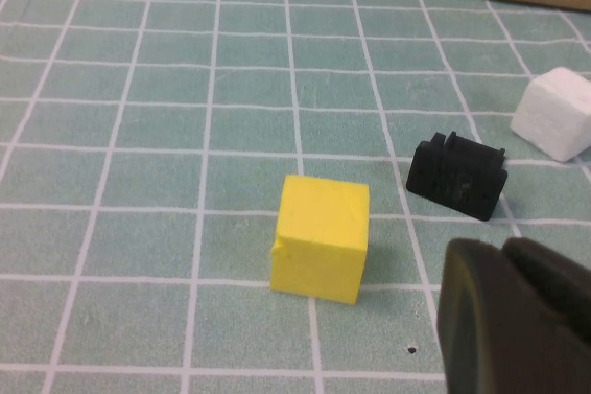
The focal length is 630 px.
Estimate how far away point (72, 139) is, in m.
0.329
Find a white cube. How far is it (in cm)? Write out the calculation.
Position in the image: (553, 112)
Edges: (538, 148), (583, 77)
Size in the image = √((583 - 538)² + (148 - 77)²) = 84 px
Physical size ≈ 4.1 cm
Distance = focal length × physical size / size in the image = 630 × 4.1 / 84 = 30.8 cm
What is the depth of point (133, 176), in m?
0.310
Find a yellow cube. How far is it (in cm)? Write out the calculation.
Position in the image: (320, 237)
Edges: (311, 297), (332, 179)
Size in the image = √((332 - 311)² + (297 - 179)²) = 120 px
Physical size ≈ 4.8 cm
Distance = focal length × physical size / size in the image = 630 × 4.8 / 120 = 25.2 cm
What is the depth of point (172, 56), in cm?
39.2
